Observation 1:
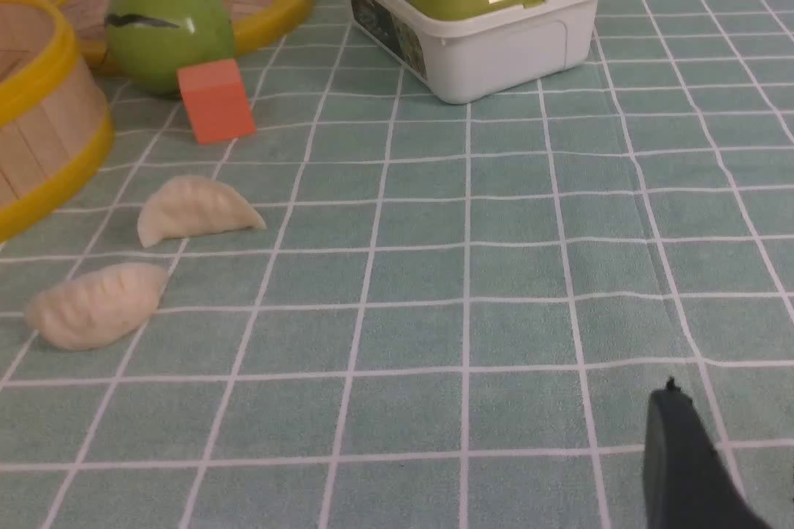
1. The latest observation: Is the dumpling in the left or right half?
left
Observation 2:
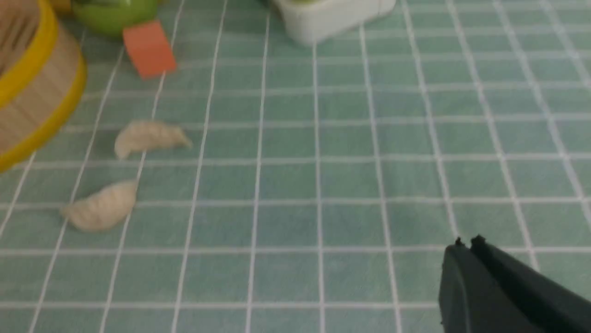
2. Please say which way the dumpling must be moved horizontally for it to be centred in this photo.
right
